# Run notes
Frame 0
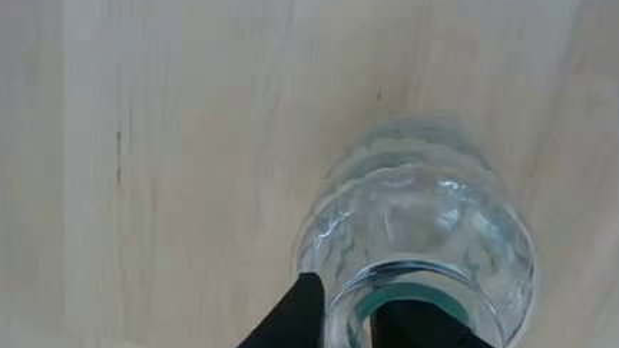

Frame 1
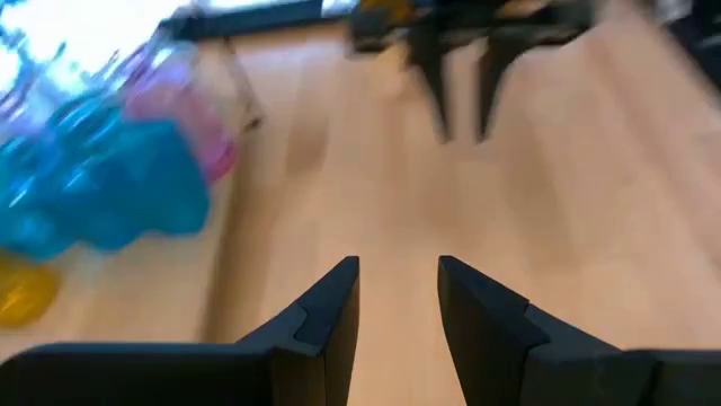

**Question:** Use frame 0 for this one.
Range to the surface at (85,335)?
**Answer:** about 22.4 cm

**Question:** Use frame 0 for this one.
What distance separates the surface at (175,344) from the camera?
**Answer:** about 21.6 cm

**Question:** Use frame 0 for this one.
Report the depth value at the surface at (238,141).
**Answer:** about 18.5 cm

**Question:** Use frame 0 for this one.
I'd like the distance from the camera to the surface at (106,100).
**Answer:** about 19.0 cm

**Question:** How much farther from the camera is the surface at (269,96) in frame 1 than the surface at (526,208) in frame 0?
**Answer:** 31.5 cm

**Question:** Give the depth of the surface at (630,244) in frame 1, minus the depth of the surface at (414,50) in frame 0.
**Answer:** 14.1 cm

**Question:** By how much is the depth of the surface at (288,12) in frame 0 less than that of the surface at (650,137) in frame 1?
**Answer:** 19.2 cm

